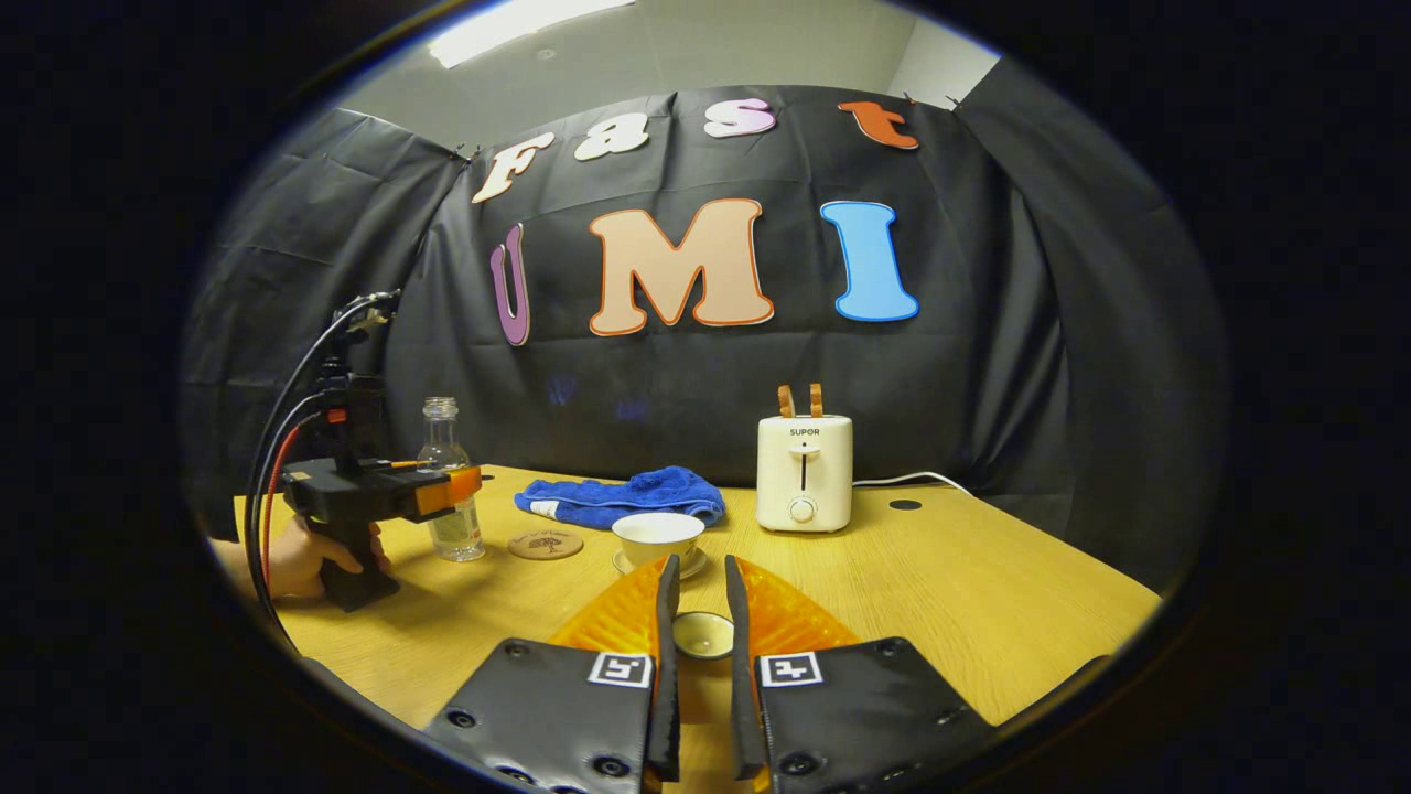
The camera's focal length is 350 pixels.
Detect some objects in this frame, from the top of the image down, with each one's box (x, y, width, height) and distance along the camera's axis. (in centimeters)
1. colorful letter cutout: [589, 198, 185, 137], 63.9 cm
2. colorful letter cutout: [820, 201, 99, 121], 58.5 cm
3. colorful letter cutout: [489, 224, 41, 122], 75.3 cm
4. white toaster: [756, 415, 97, 118], 42.0 cm
5. blue towel: [514, 465, 210, 64], 49.2 cm
6. white cup: [612, 513, 92, 54], 32.0 cm
7. round wooden coaster: [508, 529, 76, 31], 38.0 cm

